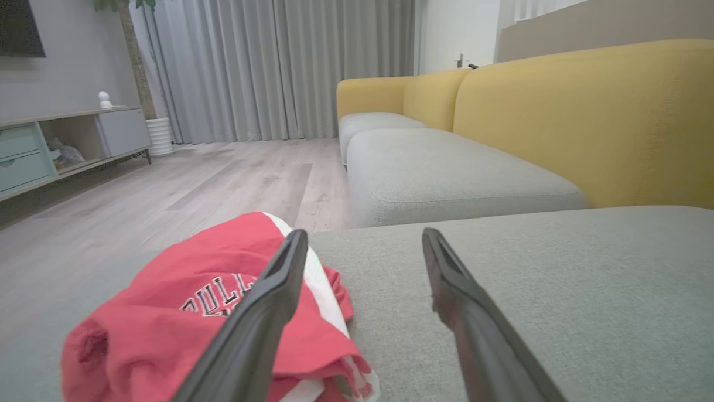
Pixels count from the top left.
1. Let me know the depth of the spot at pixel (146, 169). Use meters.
2.32 metres
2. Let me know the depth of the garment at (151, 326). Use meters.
0.14 metres
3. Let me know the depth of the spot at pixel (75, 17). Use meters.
2.12 metres
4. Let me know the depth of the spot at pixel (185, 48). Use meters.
3.07 metres
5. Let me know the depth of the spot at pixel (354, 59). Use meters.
3.26 metres
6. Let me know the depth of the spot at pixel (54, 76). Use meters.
1.94 metres
